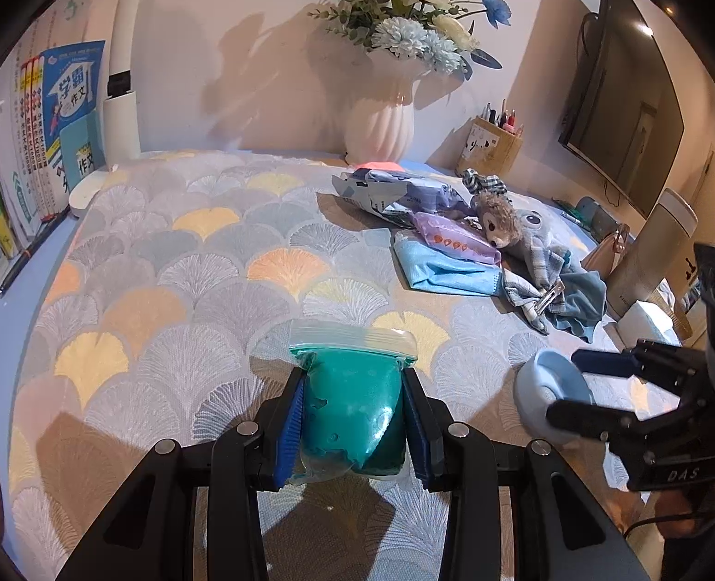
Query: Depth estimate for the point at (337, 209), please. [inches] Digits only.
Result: 10.1
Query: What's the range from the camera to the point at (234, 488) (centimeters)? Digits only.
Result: 5.1
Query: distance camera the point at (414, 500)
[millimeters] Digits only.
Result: 101
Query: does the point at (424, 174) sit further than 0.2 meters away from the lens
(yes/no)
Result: yes
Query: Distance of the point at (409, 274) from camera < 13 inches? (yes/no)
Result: yes
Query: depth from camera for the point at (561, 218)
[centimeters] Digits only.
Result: 51.4
